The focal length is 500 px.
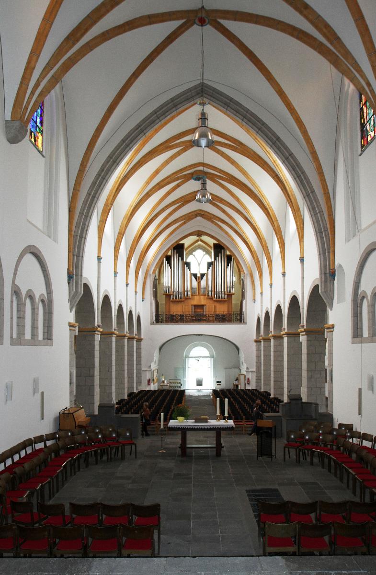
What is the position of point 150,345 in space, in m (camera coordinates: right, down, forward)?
(-2.57, 3.92, 34.25)

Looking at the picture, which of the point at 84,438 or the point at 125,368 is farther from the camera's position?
the point at 125,368

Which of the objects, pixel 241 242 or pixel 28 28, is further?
pixel 241 242

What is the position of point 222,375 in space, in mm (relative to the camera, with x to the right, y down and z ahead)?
(2775, 7013, 40031)

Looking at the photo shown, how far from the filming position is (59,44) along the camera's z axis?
10.6 meters

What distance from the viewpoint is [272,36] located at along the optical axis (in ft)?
41.5

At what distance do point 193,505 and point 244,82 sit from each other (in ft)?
37.8

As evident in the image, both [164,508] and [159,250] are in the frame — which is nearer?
[164,508]

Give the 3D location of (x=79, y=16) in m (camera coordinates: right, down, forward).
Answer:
(-2.27, -5.67, 10.55)

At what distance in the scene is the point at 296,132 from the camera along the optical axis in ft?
49.6

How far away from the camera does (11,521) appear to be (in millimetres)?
8008

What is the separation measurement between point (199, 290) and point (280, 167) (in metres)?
19.3

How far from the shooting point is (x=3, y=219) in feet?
31.5

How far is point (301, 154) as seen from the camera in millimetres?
15547

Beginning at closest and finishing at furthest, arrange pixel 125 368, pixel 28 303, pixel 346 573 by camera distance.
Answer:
1. pixel 346 573
2. pixel 28 303
3. pixel 125 368

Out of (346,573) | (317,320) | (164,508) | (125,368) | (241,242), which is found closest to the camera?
(346,573)

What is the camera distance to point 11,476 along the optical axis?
853 cm

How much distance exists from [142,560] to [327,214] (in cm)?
1229

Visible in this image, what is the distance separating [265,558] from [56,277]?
10.3 meters

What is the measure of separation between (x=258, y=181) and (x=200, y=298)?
15.8 meters

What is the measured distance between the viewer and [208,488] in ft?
34.2

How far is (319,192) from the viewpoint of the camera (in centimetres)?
1555

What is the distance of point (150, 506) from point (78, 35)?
9.36 meters
